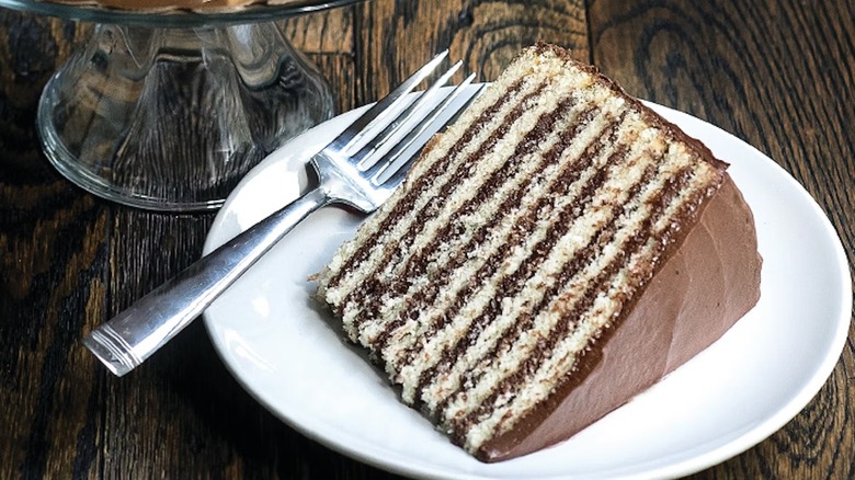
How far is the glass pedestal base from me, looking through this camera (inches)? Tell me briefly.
The glass pedestal base is at a depth of 28.9 inches.
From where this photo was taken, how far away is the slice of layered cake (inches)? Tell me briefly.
The estimated depth of the slice of layered cake from the camera is 23.1 inches.
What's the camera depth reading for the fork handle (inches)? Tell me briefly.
The camera is separated from the fork handle by 23.3 inches.
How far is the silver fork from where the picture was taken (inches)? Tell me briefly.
The estimated depth of the silver fork from the camera is 25.9 inches.
